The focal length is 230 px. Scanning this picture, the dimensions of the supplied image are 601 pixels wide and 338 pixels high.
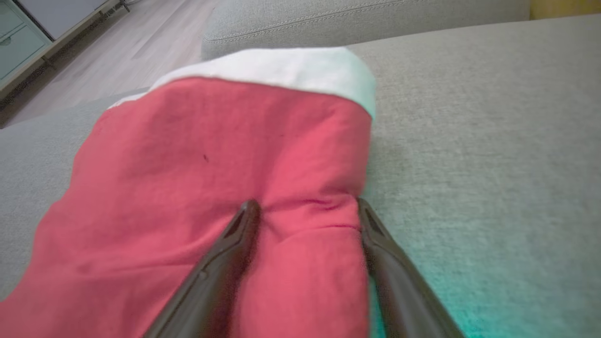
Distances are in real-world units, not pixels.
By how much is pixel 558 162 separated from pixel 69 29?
2.73 meters

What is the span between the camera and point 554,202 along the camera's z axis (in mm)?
87

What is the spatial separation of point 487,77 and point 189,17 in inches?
79.80

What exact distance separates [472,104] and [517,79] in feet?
0.12

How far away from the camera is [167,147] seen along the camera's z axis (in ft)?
0.31

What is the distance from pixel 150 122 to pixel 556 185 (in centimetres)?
16.9

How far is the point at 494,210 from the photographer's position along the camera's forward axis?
0.295 feet

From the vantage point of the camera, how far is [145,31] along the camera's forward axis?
1.65 meters

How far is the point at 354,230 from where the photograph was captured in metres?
0.08

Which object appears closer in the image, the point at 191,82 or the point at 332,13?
the point at 191,82

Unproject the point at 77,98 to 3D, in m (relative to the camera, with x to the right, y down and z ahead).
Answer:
(-1.270, -0.513, 1.263)

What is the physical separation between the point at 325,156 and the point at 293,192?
18 mm

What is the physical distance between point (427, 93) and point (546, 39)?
0.11 meters

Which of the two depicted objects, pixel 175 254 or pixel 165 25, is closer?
pixel 175 254

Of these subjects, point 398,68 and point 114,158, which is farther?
point 398,68

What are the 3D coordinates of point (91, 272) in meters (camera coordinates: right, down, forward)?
(-0.072, 0.029, 0.077)

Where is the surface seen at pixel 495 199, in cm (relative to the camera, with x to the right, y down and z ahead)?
(7.9, 0.5, 9.2)

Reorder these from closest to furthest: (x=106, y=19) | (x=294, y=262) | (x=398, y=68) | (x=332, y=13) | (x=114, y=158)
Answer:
1. (x=294, y=262)
2. (x=114, y=158)
3. (x=398, y=68)
4. (x=332, y=13)
5. (x=106, y=19)

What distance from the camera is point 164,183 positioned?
9.4 cm

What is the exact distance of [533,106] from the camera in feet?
0.38

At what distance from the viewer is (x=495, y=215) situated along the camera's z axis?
89mm

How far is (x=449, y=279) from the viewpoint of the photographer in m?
0.08

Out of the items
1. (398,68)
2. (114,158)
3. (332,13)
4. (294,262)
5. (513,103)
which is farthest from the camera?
(332,13)
